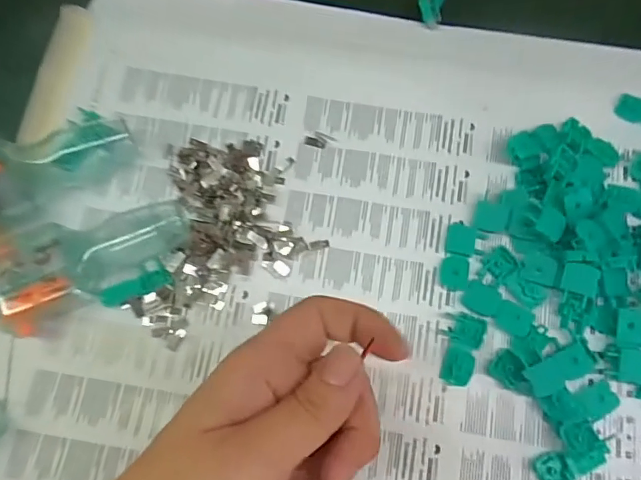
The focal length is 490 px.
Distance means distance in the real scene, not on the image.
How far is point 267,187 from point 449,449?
0.646 feet

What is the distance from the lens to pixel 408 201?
1.078 feet

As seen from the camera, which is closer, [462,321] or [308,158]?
[462,321]

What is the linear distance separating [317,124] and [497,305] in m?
0.169

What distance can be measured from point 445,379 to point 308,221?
0.130 meters

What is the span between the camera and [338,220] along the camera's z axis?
1.065 ft

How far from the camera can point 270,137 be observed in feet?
1.111

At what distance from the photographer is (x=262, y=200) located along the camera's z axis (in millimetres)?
325

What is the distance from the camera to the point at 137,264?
30.8cm

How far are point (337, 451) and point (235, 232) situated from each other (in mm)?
162

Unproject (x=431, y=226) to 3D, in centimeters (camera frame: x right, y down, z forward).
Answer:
(7.3, -0.9, 32.5)

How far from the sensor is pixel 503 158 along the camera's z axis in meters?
0.333

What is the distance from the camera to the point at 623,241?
0.303m

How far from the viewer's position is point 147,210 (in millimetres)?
301

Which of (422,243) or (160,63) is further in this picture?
(160,63)

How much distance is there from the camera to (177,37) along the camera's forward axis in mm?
364

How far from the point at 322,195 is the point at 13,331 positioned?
20.6 centimetres

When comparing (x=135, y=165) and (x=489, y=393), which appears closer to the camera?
(x=489, y=393)

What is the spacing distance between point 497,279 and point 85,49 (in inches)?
12.75

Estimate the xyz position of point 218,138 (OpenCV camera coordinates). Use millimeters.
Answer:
(-70, -70, 340)

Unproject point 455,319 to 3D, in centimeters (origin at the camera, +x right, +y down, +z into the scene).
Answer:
(8.4, 4.9, 30.7)
